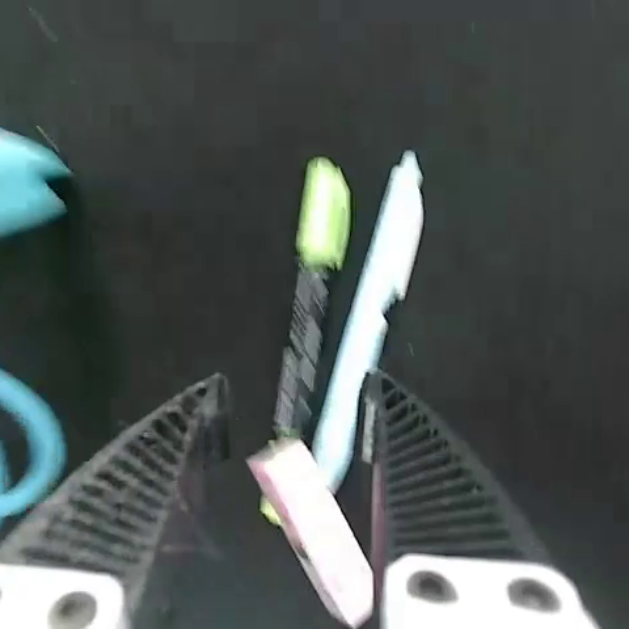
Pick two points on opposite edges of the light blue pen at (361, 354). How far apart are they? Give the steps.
Physical size ≈ 13.6 cm
Endpoints: (325, 478), (418, 164)
Size in pixels = √((418 - 325)² + (478 - 164)²) = 327 px
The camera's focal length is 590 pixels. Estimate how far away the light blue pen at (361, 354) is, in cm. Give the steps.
Depth = focal length · physical size / size in pixels = 590 · 13.6 / 327 = 24.5 cm
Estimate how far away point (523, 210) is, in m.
0.253
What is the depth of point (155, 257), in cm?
23.3
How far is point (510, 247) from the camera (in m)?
0.248
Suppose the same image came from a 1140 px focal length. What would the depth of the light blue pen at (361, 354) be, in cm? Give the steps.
Depth = focal length · physical size / size in pixels = 1140 · 13.6 / 327 = 47.4 cm
